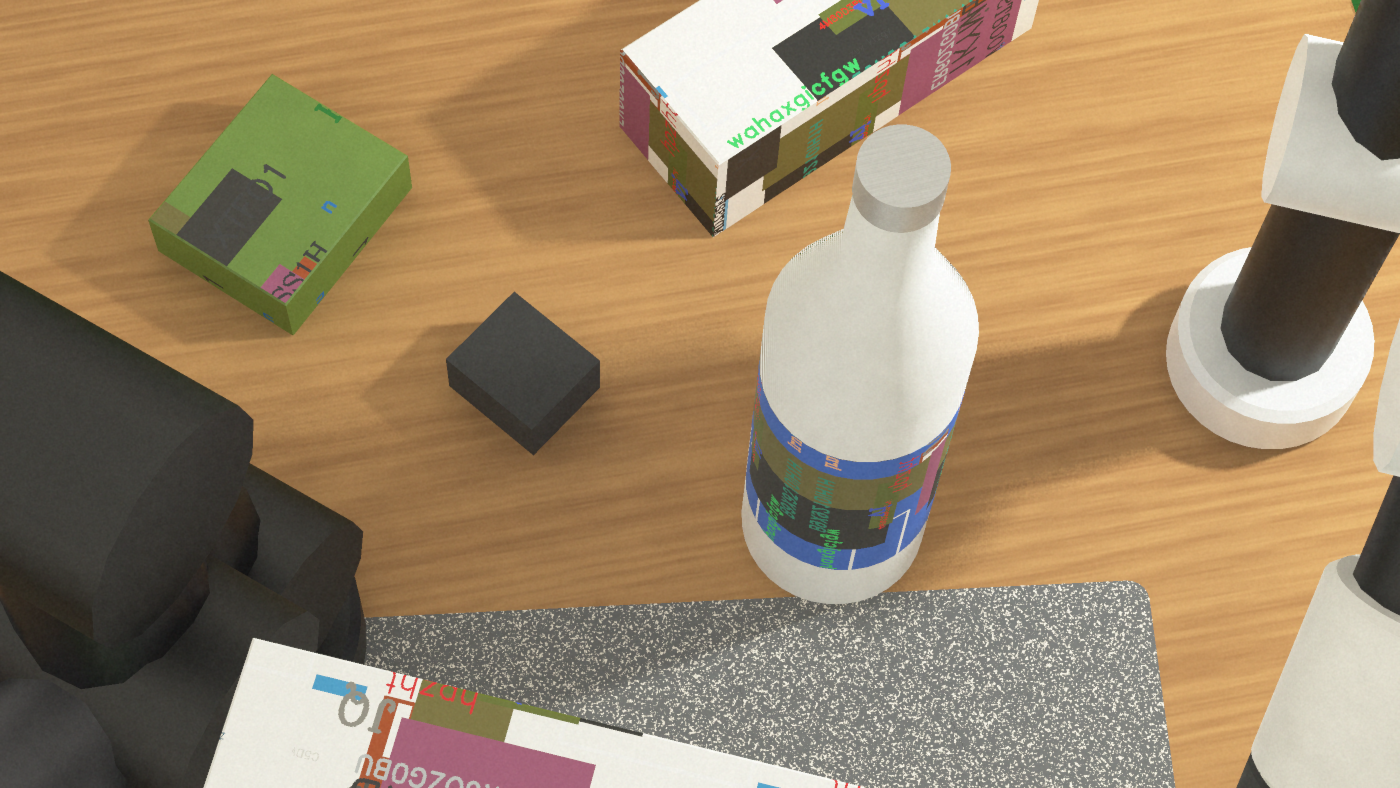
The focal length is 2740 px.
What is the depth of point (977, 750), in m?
1.10
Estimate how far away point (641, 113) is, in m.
1.18
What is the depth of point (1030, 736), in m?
1.10
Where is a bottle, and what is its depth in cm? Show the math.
Pixel: (860, 383)
Opposite edges: (761, 350), (968, 377)
Apparent span = sqrt((968 - 761)^2 + (377 - 350)^2) = 209 px
Real span ≈ 7.3 cm
Depth = focal length * real span / apparent span = 2740 * 7.3 / 209 = 95.7 cm
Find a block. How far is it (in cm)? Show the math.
Pixel: (523, 373)
Opposite edges: (474, 331), (573, 413)
Apparent span = sqrt((573 - 474)^2 + (413 - 331)^2) = 129 px
Real span ≈ 5.4 cm
Depth = focal length * real span / apparent span = 2740 * 5.4 / 129 = 114.7 cm
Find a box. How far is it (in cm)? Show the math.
Pixel: (281, 203)
Opposite edges: (214, 285), (347, 120)
Apparent span = sqrt((347 - 214)^2 + (285 - 120)^2) = 212 px
Real span ≈ 9.1 cm
Depth = focal length * real span / apparent span = 2740 * 9.1 / 212 = 117.6 cm
